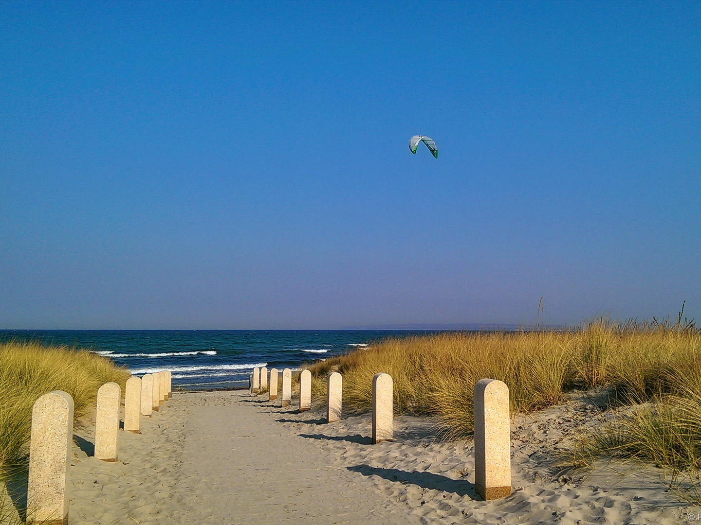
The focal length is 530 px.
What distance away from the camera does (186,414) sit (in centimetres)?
1355

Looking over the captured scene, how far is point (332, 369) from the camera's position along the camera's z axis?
18.7 metres

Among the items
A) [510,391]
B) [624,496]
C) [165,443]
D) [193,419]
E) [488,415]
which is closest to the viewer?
[624,496]

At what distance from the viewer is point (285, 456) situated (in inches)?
301

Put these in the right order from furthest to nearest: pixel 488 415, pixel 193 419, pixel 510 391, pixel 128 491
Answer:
pixel 193 419
pixel 510 391
pixel 128 491
pixel 488 415

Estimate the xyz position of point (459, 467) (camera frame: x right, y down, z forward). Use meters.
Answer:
(1.17, 2.21, 5.64)

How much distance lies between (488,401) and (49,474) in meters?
3.72

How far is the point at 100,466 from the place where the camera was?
6.49 m

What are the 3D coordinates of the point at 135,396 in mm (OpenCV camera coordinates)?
(-3636, 2279, 9106)

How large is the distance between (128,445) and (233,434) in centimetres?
206

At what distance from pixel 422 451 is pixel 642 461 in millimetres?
2768

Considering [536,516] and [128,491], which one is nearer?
[536,516]

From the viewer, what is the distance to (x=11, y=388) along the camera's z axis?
7.59 meters

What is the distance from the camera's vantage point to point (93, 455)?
7057 millimetres

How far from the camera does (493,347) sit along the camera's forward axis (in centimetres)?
972

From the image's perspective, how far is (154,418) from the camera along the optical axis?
12.0 metres

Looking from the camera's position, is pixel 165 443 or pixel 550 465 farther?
pixel 165 443

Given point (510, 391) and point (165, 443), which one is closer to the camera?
point (510, 391)

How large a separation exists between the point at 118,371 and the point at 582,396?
39.9ft

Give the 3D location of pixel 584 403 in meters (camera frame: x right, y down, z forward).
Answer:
(3.01, 1.82, 6.70)

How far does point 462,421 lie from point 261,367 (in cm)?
1567

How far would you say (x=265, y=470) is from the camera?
22.2 feet

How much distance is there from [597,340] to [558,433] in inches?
109
